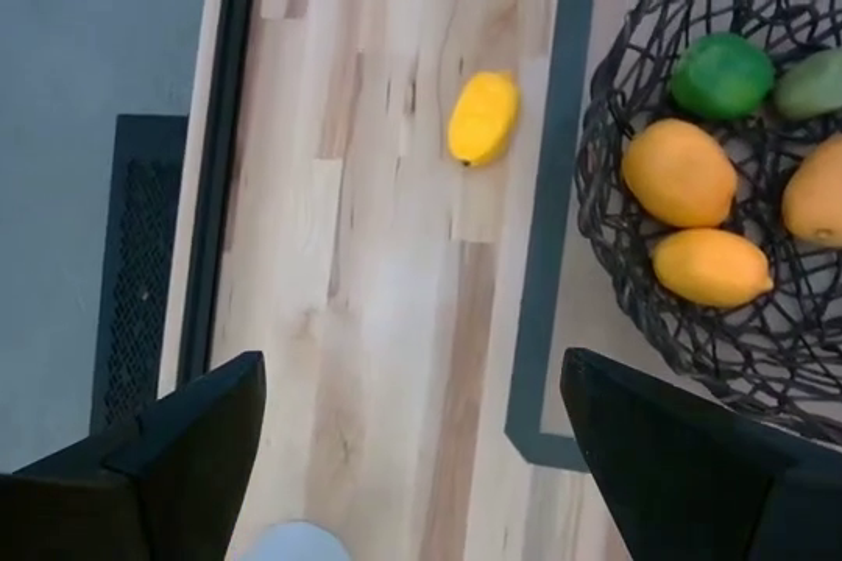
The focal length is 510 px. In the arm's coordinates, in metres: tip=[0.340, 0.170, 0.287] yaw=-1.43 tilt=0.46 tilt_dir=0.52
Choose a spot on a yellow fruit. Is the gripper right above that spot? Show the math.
Yellow fruit: pixel (679, 172)
Spot straight below the gripper: (449, 338)
Gap right in the image ≈ 0.147 m
Gap up in the image ≈ 0.106 m
Image right, in the arm's axes = (cos(yaw), sin(yaw)) = (cos(-1.43), sin(-1.43)) = (0.140, -0.990)
Image up, in the arm's axes = (-sin(yaw), cos(yaw)) = (0.990, 0.140)
Move = gap right × image right + gap up × image up = 0.147 × (0.140, -0.990) + 0.106 × (0.990, 0.140) = (0.126, -0.131) m
New position = tip + move = (0.340, 0.170) + (0.126, -0.131) = (0.466, 0.039) m
Length of the move = √(0.126² + (-0.131)²) = 0.182 m
Lined up (within 0.02 m)? 0.182 ≥ 0.02, so no
